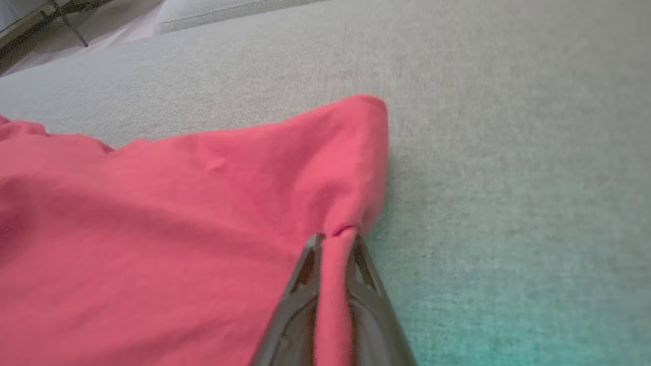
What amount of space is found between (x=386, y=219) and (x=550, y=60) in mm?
116

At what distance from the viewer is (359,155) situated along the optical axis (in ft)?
0.340

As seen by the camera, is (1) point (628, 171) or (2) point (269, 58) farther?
(2) point (269, 58)

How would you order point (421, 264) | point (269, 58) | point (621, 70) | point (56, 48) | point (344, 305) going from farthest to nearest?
1. point (56, 48)
2. point (269, 58)
3. point (621, 70)
4. point (421, 264)
5. point (344, 305)

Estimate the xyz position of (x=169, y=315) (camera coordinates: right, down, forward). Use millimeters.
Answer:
(-42, 36, 86)

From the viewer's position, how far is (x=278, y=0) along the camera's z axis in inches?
19.24

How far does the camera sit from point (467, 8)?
214mm

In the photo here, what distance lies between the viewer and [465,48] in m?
0.177

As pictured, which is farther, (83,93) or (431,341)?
(83,93)

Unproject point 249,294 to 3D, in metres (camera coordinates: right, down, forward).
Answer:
(-0.022, 0.032, 0.091)

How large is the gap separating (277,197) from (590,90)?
0.442ft

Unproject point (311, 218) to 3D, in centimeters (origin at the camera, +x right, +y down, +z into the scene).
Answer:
(-0.4, 1.1, 10.2)

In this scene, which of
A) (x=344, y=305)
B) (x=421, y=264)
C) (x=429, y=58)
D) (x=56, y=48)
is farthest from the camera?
(x=56, y=48)

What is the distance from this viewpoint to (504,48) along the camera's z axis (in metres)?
0.170

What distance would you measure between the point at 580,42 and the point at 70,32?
8.648ft

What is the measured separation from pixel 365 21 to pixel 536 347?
218mm

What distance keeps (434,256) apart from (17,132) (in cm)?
18.9

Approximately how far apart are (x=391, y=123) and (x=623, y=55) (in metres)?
0.110

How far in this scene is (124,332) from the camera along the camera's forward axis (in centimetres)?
8.3

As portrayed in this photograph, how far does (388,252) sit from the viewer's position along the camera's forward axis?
0.106 m

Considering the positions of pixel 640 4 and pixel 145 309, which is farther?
pixel 640 4

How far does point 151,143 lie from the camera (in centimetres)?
13.6

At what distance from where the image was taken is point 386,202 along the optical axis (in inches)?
4.70
